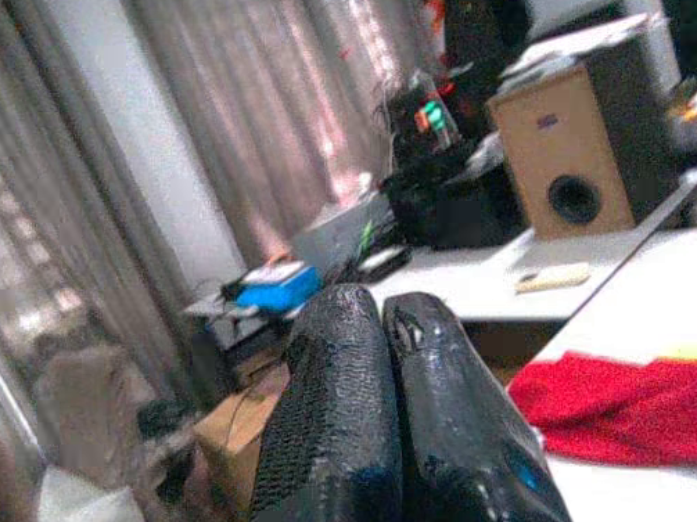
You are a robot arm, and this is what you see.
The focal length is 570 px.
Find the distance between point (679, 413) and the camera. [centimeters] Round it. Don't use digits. Fifty-five centimetres
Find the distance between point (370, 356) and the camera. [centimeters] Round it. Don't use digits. Seven centimetres
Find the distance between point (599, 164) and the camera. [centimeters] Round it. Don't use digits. One hundred twelve centimetres
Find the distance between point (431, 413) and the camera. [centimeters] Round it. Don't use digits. Seven centimetres
